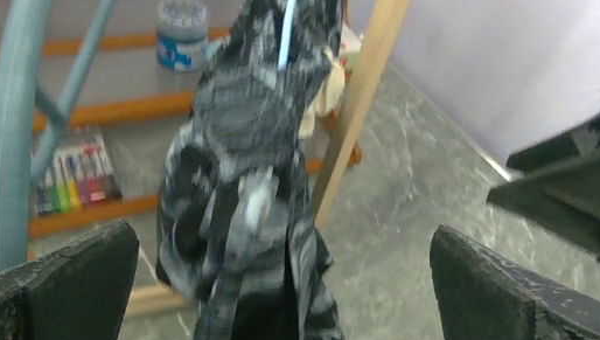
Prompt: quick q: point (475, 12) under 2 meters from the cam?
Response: Yes

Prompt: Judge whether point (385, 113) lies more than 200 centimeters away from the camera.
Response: No

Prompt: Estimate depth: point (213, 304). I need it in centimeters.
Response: Roughly 20.8 centimeters

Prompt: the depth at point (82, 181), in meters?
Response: Roughly 0.656 meters

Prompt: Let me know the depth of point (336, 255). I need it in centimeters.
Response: Roughly 70.2 centimeters

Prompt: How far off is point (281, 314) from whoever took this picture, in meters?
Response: Roughly 0.225 meters

